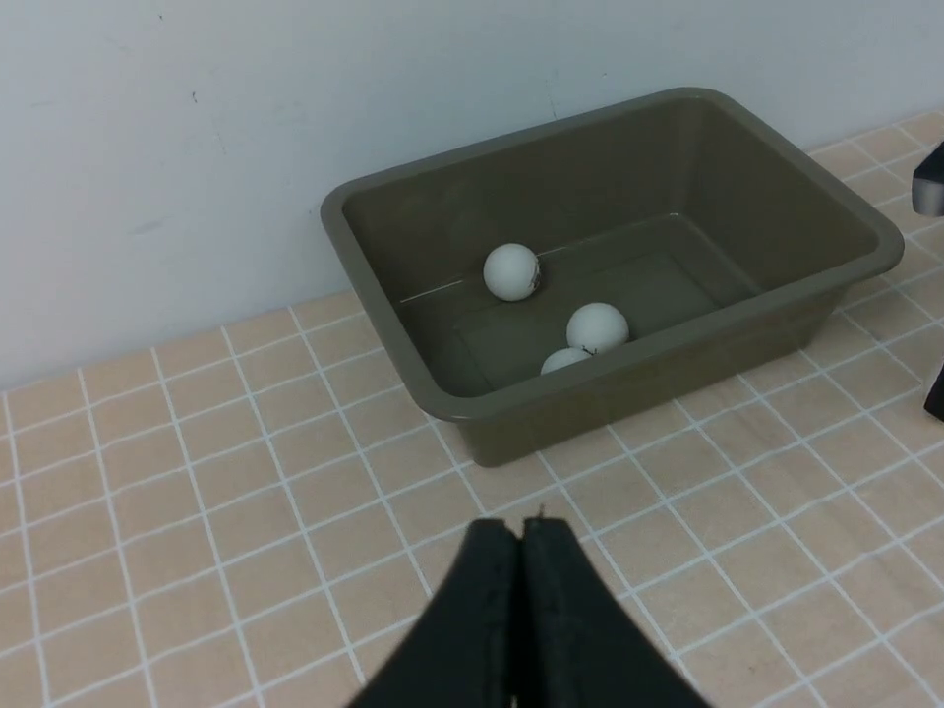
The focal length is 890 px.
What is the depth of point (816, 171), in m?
0.573
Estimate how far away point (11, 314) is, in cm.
56.6
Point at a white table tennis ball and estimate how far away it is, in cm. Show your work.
Location: (511, 266)
Edge pixels: (492, 252), (532, 292)
Apparent size = sqrt((532 - 492)^2 + (292 - 252)^2) = 57 px
Real size ≈ 3.9 cm
Distance from the camera = focal length * real size / apparent size = 890 * 3.9 / 57 = 60.9 cm
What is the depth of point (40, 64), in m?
0.473
